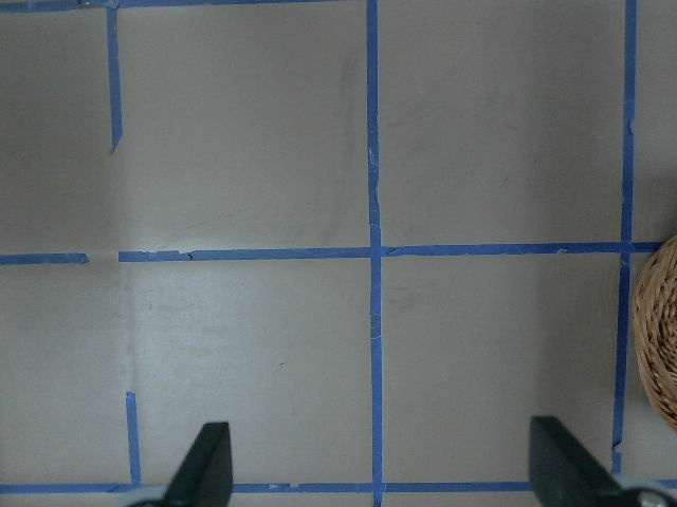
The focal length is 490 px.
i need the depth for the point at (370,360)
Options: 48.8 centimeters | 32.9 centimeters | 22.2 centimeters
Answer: 48.8 centimeters
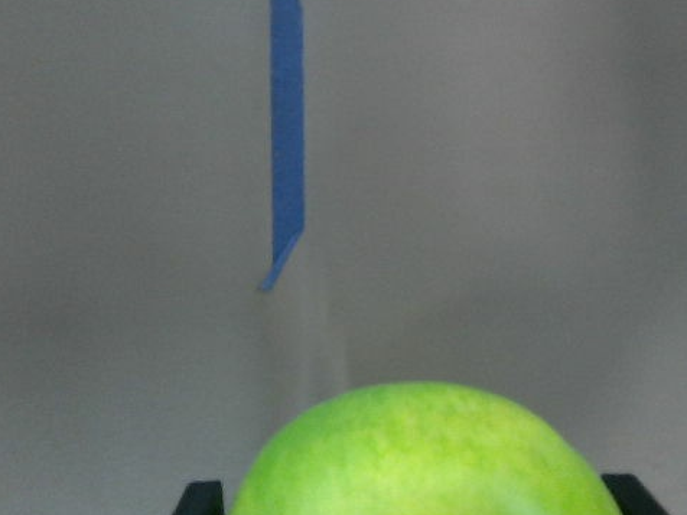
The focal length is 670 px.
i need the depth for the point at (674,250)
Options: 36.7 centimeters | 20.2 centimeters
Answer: 20.2 centimeters
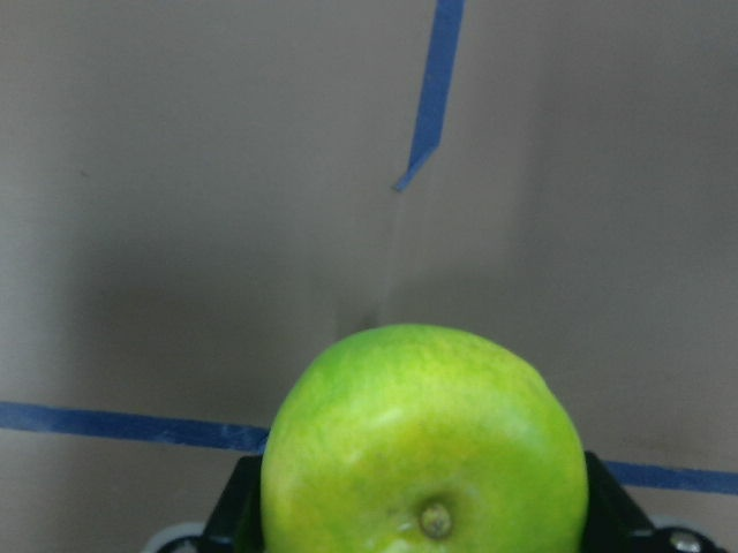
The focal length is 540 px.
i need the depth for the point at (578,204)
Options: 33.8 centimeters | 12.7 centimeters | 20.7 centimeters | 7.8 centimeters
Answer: 20.7 centimeters
